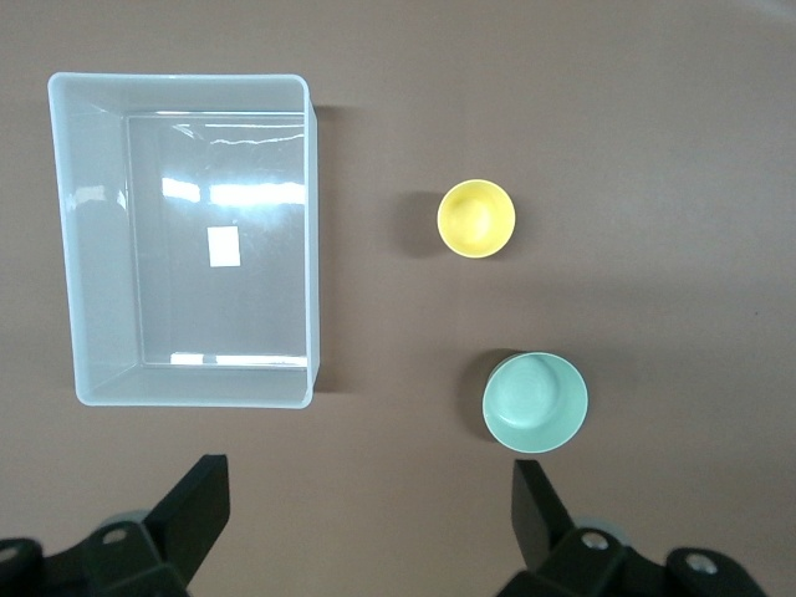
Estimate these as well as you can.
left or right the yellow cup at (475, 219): right
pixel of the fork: not visible
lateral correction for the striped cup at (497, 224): no striped cup visible
